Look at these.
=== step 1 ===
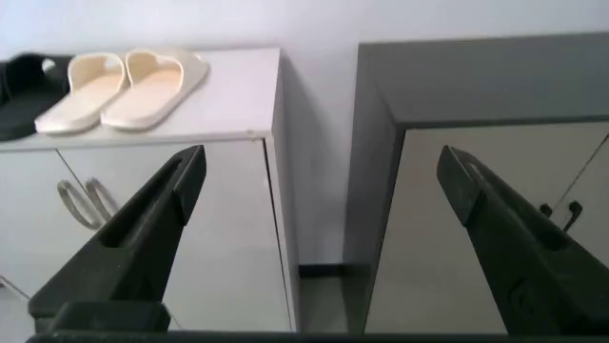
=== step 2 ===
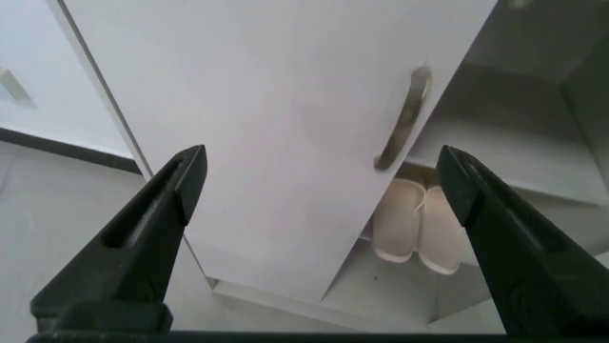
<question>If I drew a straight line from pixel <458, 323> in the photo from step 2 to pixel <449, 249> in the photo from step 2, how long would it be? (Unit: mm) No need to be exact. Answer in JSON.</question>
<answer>{"value_mm": 182}</answer>
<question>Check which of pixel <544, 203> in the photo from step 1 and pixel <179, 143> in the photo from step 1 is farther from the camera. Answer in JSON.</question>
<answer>{"value": "pixel <544, 203> in the photo from step 1"}</answer>
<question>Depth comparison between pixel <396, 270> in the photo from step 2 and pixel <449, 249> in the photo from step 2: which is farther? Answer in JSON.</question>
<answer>{"value": "pixel <396, 270> in the photo from step 2"}</answer>
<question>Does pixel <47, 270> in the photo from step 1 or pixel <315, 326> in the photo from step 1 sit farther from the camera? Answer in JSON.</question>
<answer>{"value": "pixel <315, 326> in the photo from step 1"}</answer>
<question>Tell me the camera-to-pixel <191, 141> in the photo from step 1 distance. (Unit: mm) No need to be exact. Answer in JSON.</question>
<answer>{"value_mm": 339}</answer>
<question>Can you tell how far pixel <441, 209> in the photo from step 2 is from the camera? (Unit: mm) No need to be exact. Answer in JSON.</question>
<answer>{"value_mm": 450}</answer>
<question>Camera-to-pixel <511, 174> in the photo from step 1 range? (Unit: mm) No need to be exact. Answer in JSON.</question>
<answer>{"value_mm": 377}</answer>
